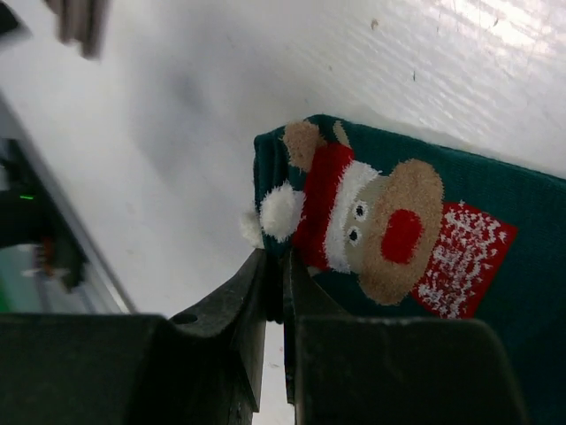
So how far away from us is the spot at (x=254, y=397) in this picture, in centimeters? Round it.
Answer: 7
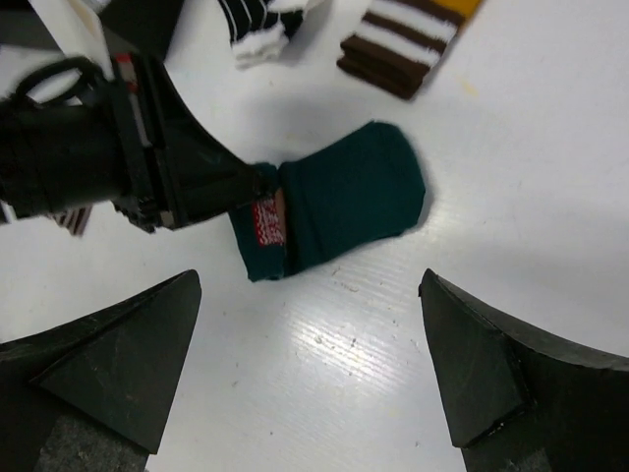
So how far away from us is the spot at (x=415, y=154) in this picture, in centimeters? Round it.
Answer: 27
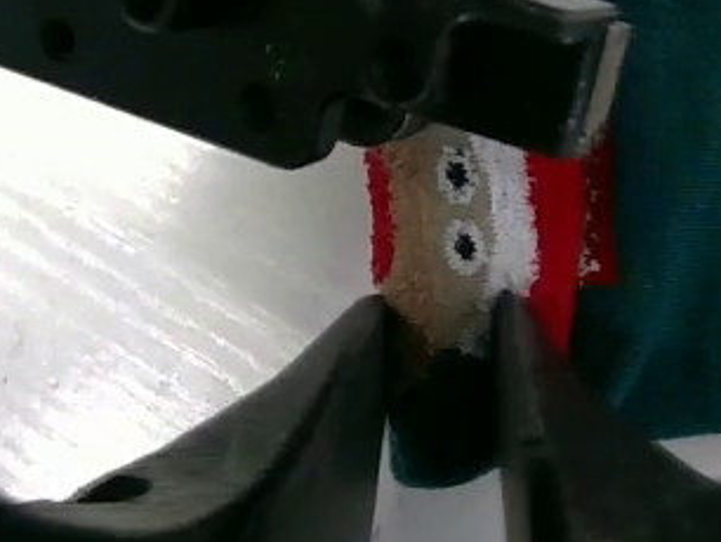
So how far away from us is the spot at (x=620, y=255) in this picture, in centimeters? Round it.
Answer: 16
